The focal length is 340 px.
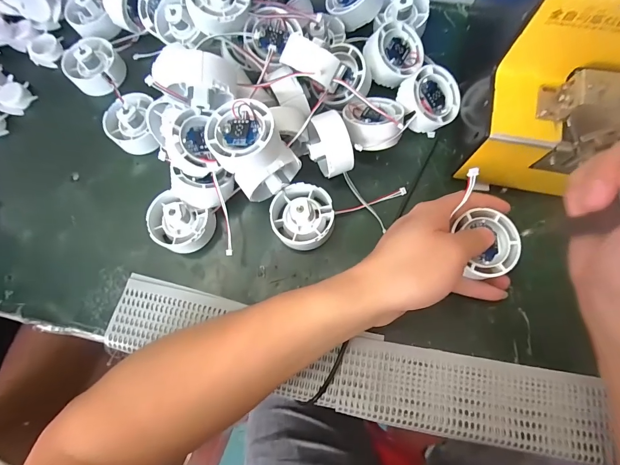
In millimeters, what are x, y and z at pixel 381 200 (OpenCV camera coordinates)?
(65, -29, 313)

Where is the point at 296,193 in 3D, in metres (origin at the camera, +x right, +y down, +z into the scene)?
(-0.012, -0.034, 0.303)

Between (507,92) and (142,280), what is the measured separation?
1.077ft

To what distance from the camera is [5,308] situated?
11.94 inches

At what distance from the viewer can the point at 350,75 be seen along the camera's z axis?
31.7 cm

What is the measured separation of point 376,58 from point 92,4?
1.006 ft

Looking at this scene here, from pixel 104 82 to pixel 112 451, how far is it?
0.337m

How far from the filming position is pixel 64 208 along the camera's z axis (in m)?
0.327

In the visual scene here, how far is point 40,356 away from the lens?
589 millimetres

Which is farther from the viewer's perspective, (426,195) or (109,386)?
(426,195)

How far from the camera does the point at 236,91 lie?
0.276m

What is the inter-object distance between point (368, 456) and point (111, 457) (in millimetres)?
380

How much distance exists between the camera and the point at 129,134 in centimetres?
33.2

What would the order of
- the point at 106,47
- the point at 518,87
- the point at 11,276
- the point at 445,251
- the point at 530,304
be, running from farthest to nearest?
the point at 106,47, the point at 11,276, the point at 530,304, the point at 518,87, the point at 445,251

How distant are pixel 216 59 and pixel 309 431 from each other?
1.435 ft

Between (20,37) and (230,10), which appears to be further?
(20,37)

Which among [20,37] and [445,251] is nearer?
[445,251]

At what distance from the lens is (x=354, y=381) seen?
10.72 inches

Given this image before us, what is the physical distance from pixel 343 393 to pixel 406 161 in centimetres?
21.2

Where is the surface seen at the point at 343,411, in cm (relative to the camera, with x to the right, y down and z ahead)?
(2.6, 14.1, 27.1)

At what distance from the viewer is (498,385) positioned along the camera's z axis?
0.267 m

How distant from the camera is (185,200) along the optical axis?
0.301m

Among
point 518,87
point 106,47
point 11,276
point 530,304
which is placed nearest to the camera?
point 518,87
